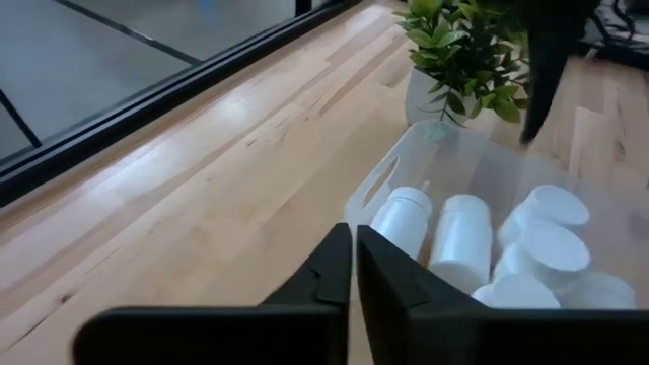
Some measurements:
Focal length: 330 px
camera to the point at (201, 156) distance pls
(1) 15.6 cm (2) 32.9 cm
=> (2)
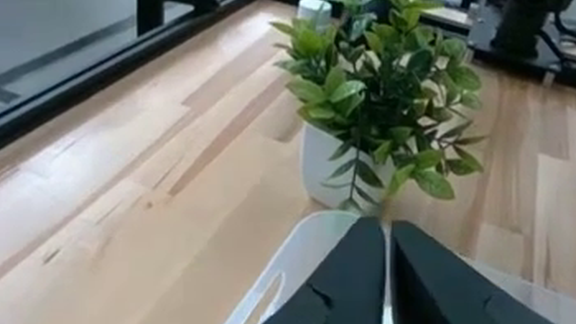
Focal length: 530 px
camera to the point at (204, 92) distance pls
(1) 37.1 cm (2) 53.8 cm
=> (2)
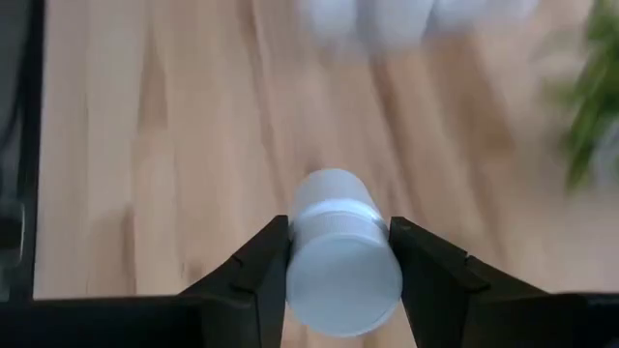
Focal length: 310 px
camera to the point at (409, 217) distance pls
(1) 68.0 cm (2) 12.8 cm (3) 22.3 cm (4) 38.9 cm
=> (3)
